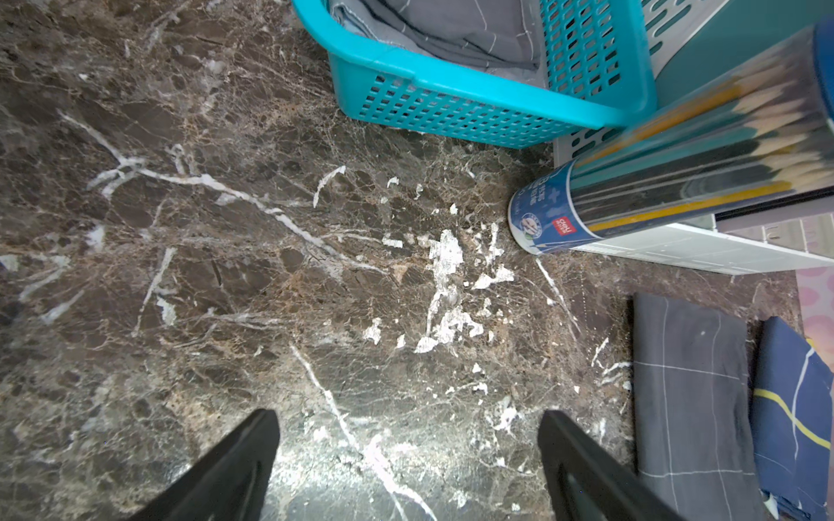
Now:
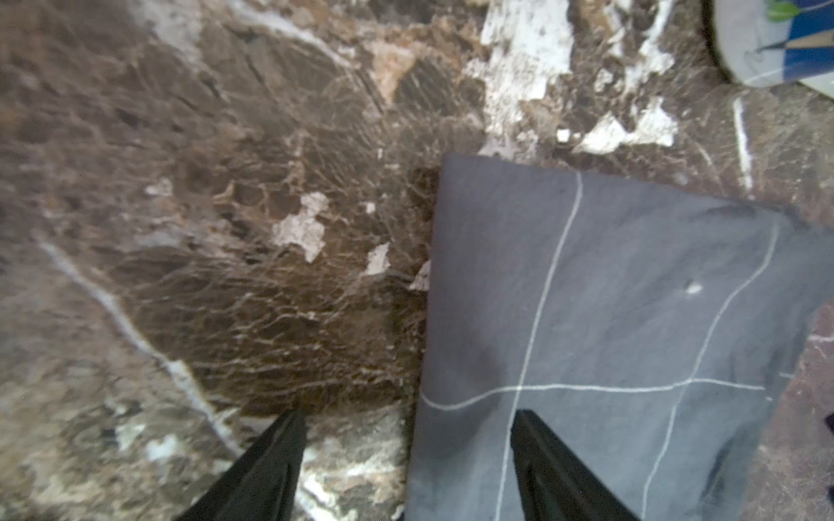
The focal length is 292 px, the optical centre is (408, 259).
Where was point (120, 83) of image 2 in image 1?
[319, 290]
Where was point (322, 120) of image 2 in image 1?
[378, 292]
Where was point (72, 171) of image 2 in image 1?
[303, 319]
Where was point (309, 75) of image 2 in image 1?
[374, 278]
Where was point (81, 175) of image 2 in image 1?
[305, 321]
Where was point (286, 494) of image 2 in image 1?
on the gripper
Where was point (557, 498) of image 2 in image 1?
on the gripper
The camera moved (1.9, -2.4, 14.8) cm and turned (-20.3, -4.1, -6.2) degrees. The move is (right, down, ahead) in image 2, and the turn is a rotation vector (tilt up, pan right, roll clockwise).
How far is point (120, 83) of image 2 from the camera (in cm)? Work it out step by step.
Same point in image 1: (319, 290)
Lens distortion: small, but non-square pixels can throw off triangulation
Depth by eye ≈ 6.7 cm
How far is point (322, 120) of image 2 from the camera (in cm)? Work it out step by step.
Same point in image 1: (378, 292)
Lens distortion: small
Corrected for the turn = (378, 292) rotated by (20.3, 4.1, 6.2) degrees = (401, 185)
Disparity in x = 401 − 322 = 79 px
Pixels from centre = 401 − 408 = -7 px
Depth = (focal length × move right − pixels from centre × move ahead) ÷ disparity = (292 × 1.9 − (-7) × 14.8) ÷ 79 = (554.8 − (-103.6)) ÷ 79 = 658.4 ÷ 79 = 8.3 cm
